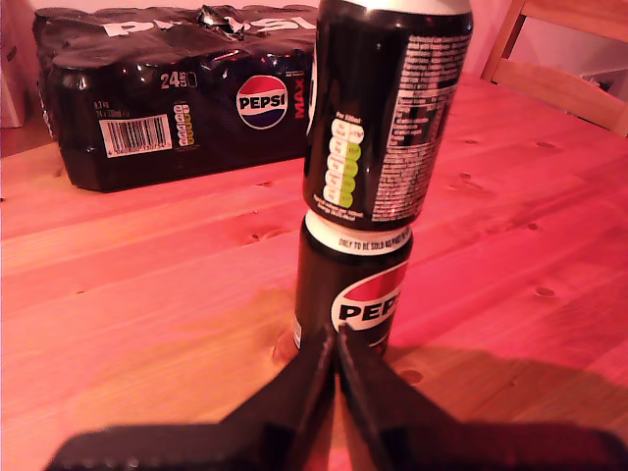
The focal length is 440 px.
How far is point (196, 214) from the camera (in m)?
0.428
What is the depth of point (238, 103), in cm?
46.5
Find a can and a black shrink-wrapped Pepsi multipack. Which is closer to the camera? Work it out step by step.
Can: pixel (389, 58), depth ≈ 16.5 cm
Black shrink-wrapped Pepsi multipack: pixel (158, 93), depth ≈ 41.9 cm
Comparison: 16.5 < 41.9
Closer to the camera: can
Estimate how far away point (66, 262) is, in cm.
35.9
